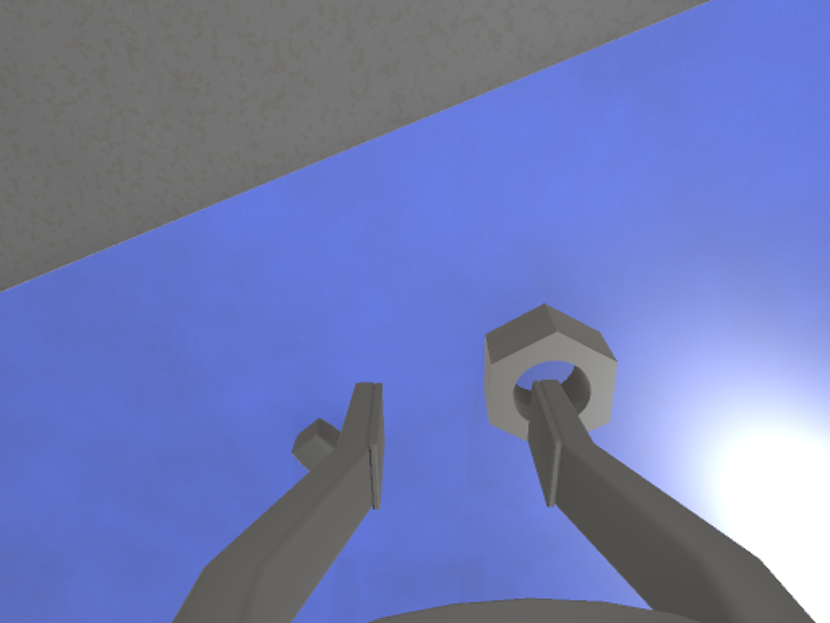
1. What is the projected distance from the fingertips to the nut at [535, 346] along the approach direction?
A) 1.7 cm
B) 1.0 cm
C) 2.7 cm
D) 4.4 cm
C)
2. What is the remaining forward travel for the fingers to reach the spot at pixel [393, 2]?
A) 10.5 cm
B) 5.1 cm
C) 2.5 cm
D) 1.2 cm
B)
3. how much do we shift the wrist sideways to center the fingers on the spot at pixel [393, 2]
left by 1.7 cm
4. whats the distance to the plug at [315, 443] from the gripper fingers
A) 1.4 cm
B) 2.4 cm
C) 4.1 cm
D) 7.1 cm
D)
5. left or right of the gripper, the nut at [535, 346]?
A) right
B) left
A)
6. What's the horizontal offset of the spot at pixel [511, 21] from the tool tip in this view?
right by 1.6 cm
